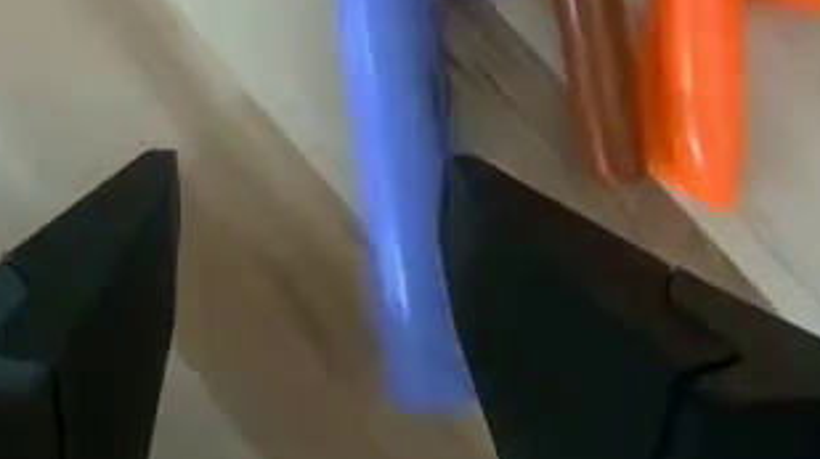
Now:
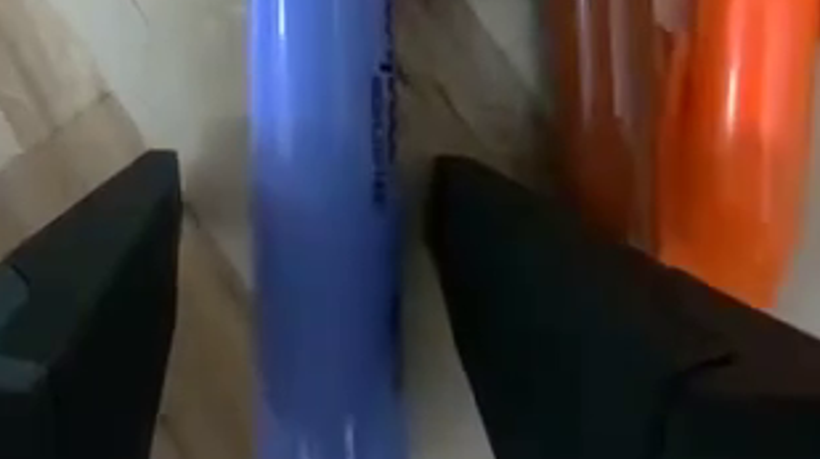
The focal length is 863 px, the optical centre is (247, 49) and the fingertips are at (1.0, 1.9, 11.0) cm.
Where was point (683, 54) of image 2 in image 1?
[653, 35]
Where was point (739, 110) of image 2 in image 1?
[691, 67]
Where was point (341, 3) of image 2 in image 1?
[401, 29]
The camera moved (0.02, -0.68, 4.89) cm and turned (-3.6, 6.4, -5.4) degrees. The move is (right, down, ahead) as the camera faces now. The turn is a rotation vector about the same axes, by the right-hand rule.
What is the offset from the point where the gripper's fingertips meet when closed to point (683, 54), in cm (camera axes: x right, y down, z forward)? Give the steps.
Same point in image 1: (653, 35)
Lens distortion: small
Corrected for the turn = (653, 35) rotated by (3.6, -6.4, 5.4) degrees = (543, 15)
Disparity in x = 543 - 683 = -140 px
Pixels from centre = 543 - 247 = 296 px
Depth = (focal length * move right - pixels from centre * move ahead) / disparity = (863 * 0.02 - 296 * 4.89) / (-140) = (17.26 - 1447.44) / (-140) = -1430.18 / (-140) = 10.2 cm
Right of the camera = (x - centre x) * depth / focal length = (683 - 247) * 10.2 / 863 = 5.2 cm
Down from the camera = (y - centre y) * depth / focal length = (54 - 49) * 10.2 / 863 = 0.1 cm
From the fingertips = (right, down, depth) - fingertips = (5.2, 0.1, 10.2) - (1.0, 1.9, 11.0) = (4.2, -1.8, -0.8) cm
Would the fingertips close on that exact spot? no
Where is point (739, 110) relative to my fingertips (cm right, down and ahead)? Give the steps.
Same point in image 1: (691, 67)
Lens distortion: small
Corrected for the turn = (691, 67) rotated by (3.6, -6.4, 5.4) degrees = (574, 48)
Disparity in x = 574 - 739 = -165 px
Pixels from centre = 574 - 247 = 327 px
Depth = (focal length * move right - pixels from centre * move ahead) / disparity = (863 * 0.02 - 327 * 4.89) / (-165) = (17.26 - 1599.03) / (-165) = -1581.77 / (-165) = 9.6 cm
Right of the camera = (x - centre x) * depth / focal length = (739 - 247) * 9.6 / 863 = 5.5 cm
Down from the camera = (y - centre y) * depth / focal length = (110 - 49) * 9.6 / 863 = 0.7 cm
From the fingertips = (right, down, depth) - fingertips = (5.5, 0.7, 9.6) - (1.0, 1.9, 11.0) = (4.5, -1.2, -1.4) cm
Would the fingertips close on that exact spot? maybe
